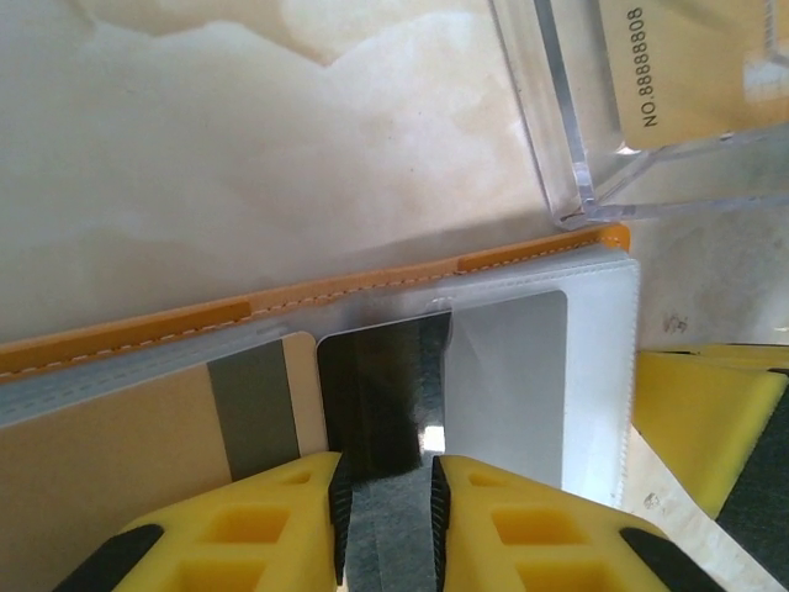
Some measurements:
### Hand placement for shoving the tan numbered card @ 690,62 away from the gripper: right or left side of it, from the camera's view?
left

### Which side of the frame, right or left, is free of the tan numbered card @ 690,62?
left

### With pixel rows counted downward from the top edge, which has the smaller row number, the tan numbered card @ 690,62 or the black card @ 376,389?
the tan numbered card

